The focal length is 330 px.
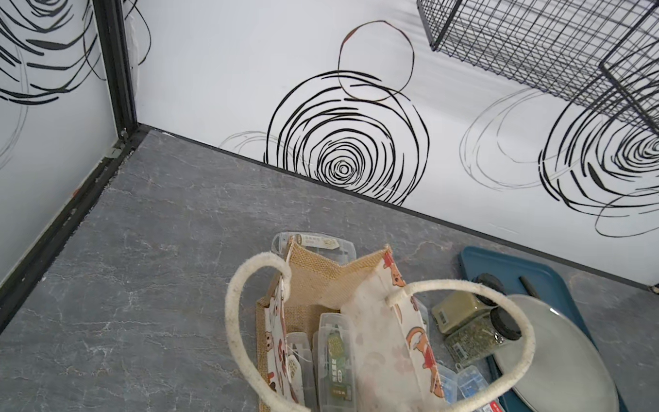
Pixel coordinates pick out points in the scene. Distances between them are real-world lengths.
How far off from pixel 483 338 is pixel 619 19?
1.344 feet

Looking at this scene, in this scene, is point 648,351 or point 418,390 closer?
point 418,390

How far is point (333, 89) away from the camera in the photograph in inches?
23.40

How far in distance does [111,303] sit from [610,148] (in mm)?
813

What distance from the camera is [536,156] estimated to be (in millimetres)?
652

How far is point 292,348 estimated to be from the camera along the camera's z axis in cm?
39.2

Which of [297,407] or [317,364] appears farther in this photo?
[317,364]

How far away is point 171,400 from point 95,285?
0.17 metres

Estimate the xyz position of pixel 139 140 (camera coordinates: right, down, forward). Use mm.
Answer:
(-359, -115, 583)

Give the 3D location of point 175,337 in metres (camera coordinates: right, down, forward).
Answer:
(-0.194, 0.155, 0.372)

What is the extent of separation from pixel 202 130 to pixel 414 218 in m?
0.46

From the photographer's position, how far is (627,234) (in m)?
0.74

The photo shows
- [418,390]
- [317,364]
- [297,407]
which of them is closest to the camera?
[297,407]

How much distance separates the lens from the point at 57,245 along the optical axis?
0.41 meters

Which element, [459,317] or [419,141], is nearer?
[459,317]

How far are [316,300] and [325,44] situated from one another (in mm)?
380

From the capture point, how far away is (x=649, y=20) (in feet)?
1.59

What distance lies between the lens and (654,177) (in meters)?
0.67

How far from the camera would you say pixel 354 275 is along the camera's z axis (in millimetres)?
389

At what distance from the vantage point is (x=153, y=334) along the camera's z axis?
366 millimetres

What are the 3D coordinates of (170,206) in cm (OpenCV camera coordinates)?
(-25.7, 0.2, 49.5)

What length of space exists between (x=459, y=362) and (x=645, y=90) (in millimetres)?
439

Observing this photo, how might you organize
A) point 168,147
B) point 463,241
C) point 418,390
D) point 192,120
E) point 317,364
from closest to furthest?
1. point 418,390
2. point 317,364
3. point 168,147
4. point 192,120
5. point 463,241
